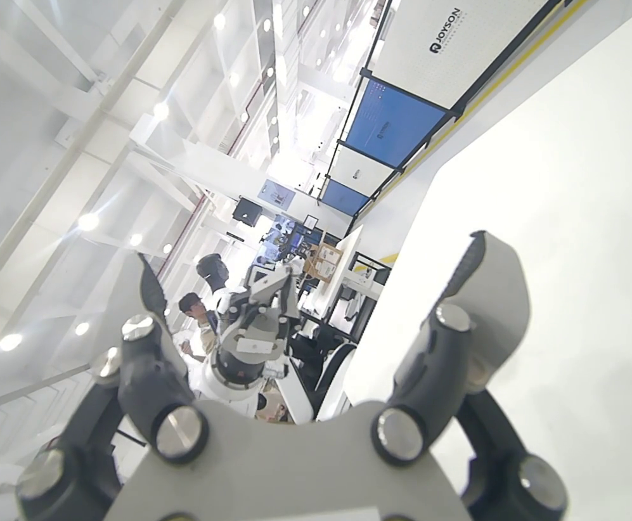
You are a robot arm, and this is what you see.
**Question:** Now determine: the spot at pixel [577, 120] or the spot at pixel [258, 141], which is farther from the camera?
**Answer:** the spot at pixel [258, 141]

**Question:** Is the spot at pixel [151, 123] less than 900cm from the camera?
**Answer:** yes

**Question:** Which sits in front relative to the camera, the spot at pixel [475, 104] or the spot at pixel [312, 82]?
**Answer:** the spot at pixel [475, 104]

**Question:** What's the 3D distance the spot at pixel [577, 120] to the spot at pixel [416, 318]?
**Answer:** 33cm

**Question:** From the camera, how far is the spot at pixel [416, 318]?
**Answer:** 49cm

**Question:** Where along the depth axis is the spot at pixel [99, 158], counting from the camera?
**Answer:** 445cm

**Question:** Roughly how far is the spot at pixel [99, 158] from the spot at pixel [151, 123] in the actual scene?
**Answer:** 105cm

